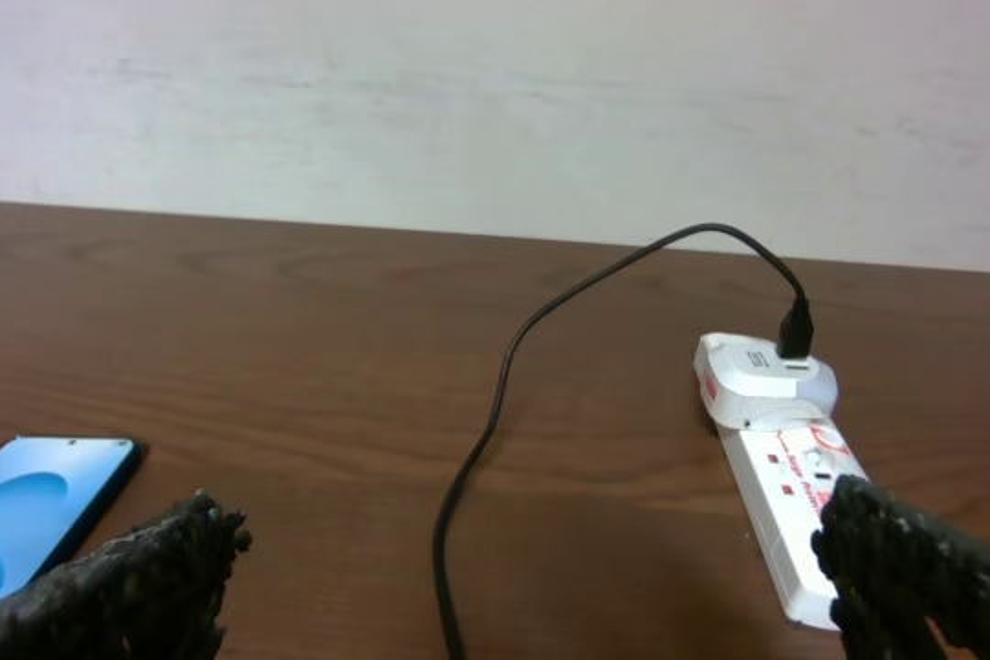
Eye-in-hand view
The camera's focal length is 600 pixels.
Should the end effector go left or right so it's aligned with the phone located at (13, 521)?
left
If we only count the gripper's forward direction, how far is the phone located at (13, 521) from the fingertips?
14.3 cm
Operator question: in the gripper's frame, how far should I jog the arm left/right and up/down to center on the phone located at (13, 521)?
left: 23.6 cm and down: 12.9 cm
